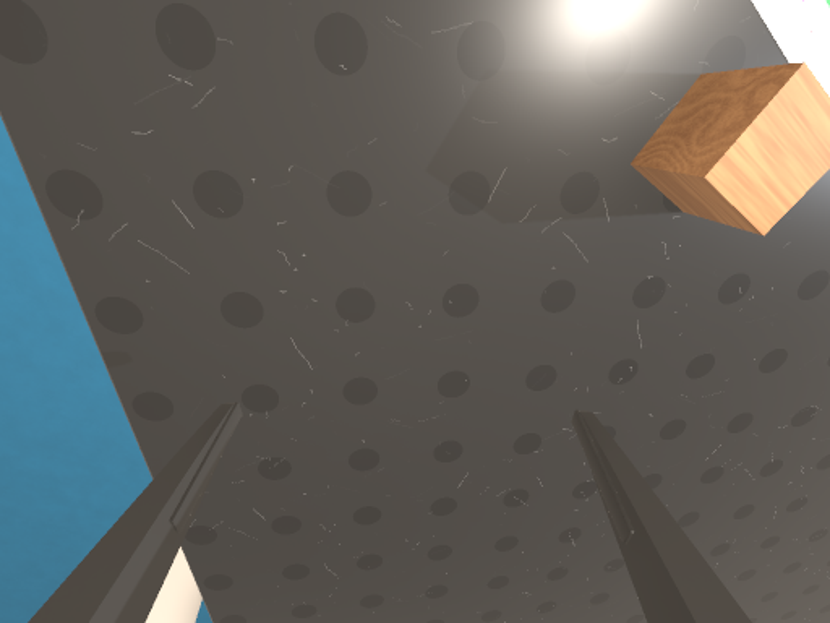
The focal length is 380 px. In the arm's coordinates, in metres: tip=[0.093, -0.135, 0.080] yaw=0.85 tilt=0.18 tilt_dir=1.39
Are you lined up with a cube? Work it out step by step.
Cube: pixel (743, 145)
Where the gripper would land: (390, 320)
Gap right in the picture ≈ 0.106 m
Gap up in the picture ≈ 0.075 m
Picture right, in the arm's axes = (cos(yaw), sin(yaw)) = (cos(0.85), sin(0.85)) = (0.660, 0.751)
Picture up, in the arm's axes = (-sin(yaw), cos(yaw)) = (-0.751, 0.660)
Move = gap right · picture right + gap up · picture up = 0.106 · (0.660, 0.751) + 0.075 · (-0.751, 0.660) = (0.014, 0.129) m
Target = tip + move = (0.093, -0.135) + (0.014, 0.129) = (0.107, -0.006) m
Length of the move = √(0.014² + 0.129²) = 0.130 m
Lined up (within 0.02 m)? 0.130 ≥ 0.02, so no
